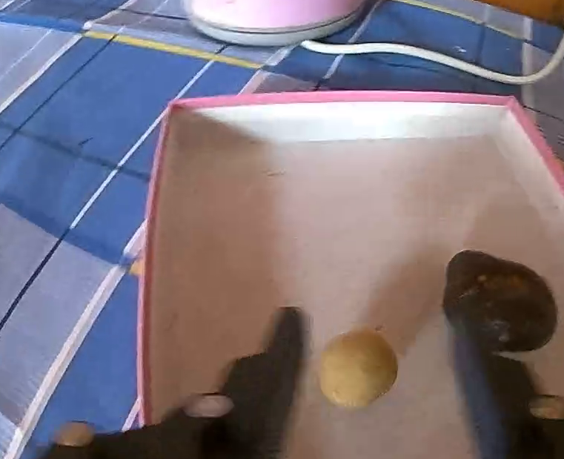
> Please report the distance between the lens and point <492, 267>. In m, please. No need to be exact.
0.16 metres
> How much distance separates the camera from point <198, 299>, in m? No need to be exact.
0.18 metres
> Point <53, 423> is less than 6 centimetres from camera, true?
No
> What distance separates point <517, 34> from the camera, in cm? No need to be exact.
33 centimetres
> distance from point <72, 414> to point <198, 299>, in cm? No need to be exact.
7 centimetres
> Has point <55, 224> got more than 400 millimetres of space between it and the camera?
No
